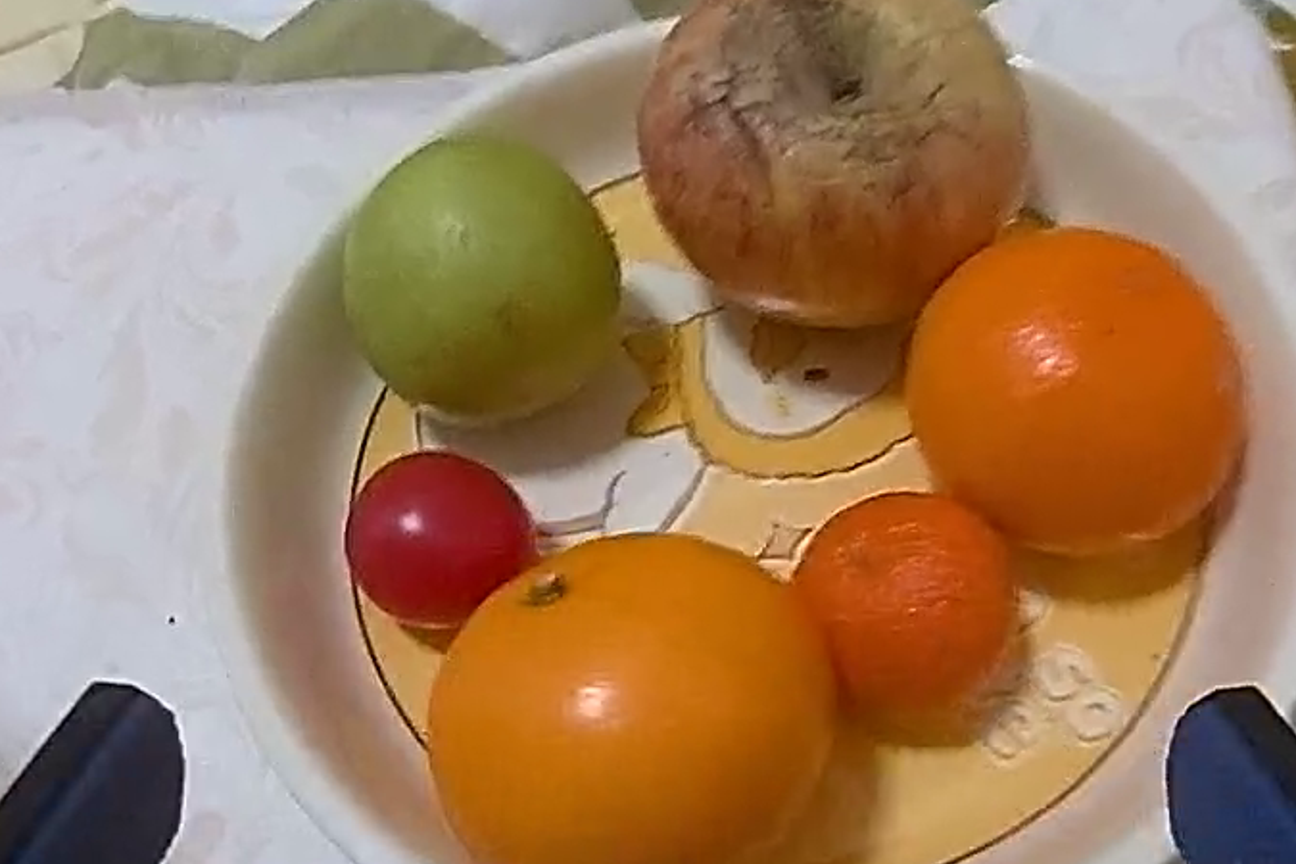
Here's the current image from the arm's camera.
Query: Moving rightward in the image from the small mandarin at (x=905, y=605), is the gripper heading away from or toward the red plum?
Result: Away from
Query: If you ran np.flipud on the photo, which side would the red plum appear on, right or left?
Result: Left
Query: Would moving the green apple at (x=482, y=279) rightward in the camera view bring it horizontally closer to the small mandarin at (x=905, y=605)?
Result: Yes
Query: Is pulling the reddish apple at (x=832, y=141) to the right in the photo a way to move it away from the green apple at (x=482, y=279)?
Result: Yes
